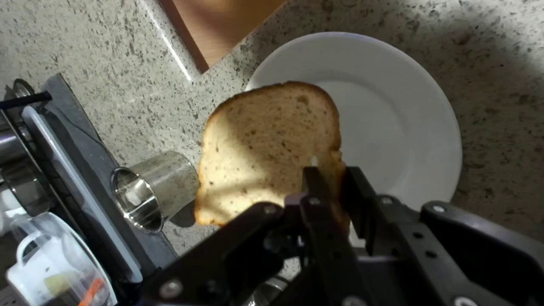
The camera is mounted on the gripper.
The camera sees the slice at (263, 148) at a depth of 172 mm.
Measured from the camera, the farther of the metal cup at (157, 187) and the spot at (124, 259) is the spot at (124, 259).
Along the camera's viewing axis, the white plate at (399, 123) is 274 mm out.
The estimated depth of the spot at (381, 239) from the camera is 110 mm.
The spot at (124, 259) and the metal cup at (157, 187) sit about 262 mm from each other.
